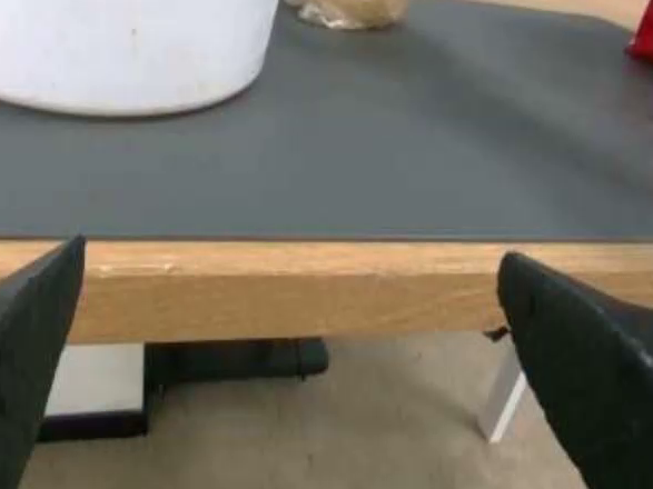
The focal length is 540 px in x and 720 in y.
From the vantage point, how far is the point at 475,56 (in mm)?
465

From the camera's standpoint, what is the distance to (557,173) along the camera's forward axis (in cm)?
33.2

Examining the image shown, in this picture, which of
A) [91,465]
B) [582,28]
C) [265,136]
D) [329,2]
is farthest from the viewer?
[91,465]

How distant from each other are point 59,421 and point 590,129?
102.2 cm

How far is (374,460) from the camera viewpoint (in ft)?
4.062

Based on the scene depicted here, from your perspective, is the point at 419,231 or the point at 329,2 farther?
the point at 329,2

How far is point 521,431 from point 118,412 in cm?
98.8

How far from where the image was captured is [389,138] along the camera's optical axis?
12.44 inches

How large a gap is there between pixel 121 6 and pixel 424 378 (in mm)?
1352

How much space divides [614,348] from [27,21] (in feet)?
0.742

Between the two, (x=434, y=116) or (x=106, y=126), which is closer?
(x=106, y=126)

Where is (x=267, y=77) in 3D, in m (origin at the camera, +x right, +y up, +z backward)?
(-0.037, 0.077, -0.337)

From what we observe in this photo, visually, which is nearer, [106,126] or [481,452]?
[106,126]

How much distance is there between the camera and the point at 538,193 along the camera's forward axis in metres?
0.309

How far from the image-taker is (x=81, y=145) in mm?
234

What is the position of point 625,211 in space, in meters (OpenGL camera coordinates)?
(0.157, 0.013, -0.314)

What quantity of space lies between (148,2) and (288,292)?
11.2 cm

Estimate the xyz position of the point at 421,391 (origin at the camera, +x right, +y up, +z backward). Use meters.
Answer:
(0.239, -0.289, -1.445)

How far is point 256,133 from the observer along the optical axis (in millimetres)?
281

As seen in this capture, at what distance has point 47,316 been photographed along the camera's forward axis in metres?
0.102

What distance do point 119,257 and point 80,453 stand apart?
3.319 feet

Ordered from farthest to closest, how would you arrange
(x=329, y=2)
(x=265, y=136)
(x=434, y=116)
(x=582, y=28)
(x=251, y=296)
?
(x=582, y=28), (x=329, y=2), (x=434, y=116), (x=265, y=136), (x=251, y=296)

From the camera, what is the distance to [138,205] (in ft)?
0.708
